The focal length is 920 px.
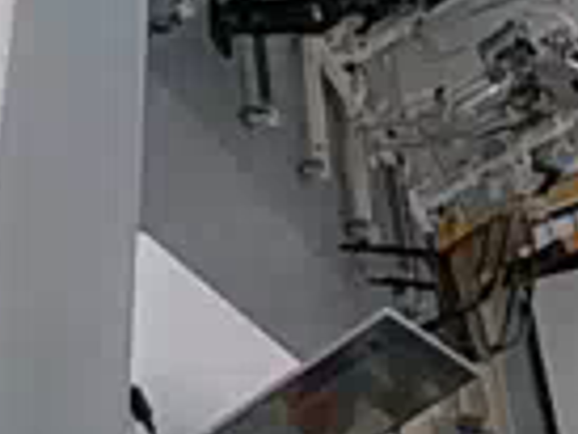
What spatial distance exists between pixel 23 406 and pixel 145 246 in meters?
0.471

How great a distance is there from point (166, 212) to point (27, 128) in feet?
6.917

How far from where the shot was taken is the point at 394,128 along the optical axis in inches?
175.16

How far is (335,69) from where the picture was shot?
4350 millimetres

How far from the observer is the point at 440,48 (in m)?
4.804

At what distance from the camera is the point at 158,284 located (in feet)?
2.779

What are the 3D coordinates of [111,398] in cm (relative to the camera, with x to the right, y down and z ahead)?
(-7.0, 7.2, 36.3)

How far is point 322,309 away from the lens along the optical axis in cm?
362.7

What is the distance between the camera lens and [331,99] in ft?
14.769

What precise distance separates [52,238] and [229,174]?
2.675m

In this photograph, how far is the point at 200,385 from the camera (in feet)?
2.834

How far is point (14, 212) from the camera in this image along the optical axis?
1.432 ft

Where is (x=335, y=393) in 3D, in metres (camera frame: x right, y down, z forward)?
(0.040, 0.156, 0.818)

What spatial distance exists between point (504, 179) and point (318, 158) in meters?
1.478

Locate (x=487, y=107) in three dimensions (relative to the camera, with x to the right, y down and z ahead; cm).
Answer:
(89.5, -50.1, 417.5)

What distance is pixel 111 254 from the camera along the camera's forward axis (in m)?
0.400
